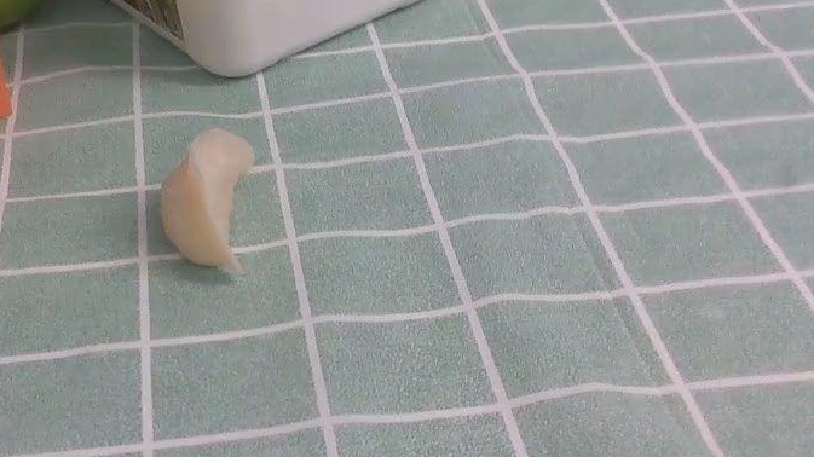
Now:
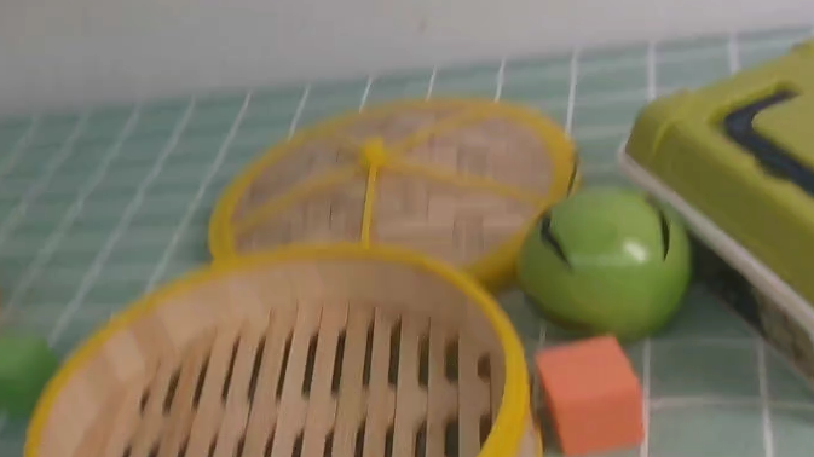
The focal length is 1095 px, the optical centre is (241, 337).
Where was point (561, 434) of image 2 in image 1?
out of view
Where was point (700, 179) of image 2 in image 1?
out of view
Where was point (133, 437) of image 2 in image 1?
out of view
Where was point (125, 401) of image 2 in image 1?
out of view
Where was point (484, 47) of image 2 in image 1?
out of view
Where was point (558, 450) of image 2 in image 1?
out of view
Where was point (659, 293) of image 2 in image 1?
out of view
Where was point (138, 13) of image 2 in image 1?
out of view
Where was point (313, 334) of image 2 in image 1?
out of view
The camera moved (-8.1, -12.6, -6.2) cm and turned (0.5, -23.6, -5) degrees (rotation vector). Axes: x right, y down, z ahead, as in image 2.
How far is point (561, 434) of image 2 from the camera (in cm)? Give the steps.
Match in image 1: out of view, so can't triangulate
Depth by eye ≈ 47.6 cm
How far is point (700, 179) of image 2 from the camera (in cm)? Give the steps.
Match in image 1: out of view, so can't triangulate
Depth by eye ≈ 49.0 cm
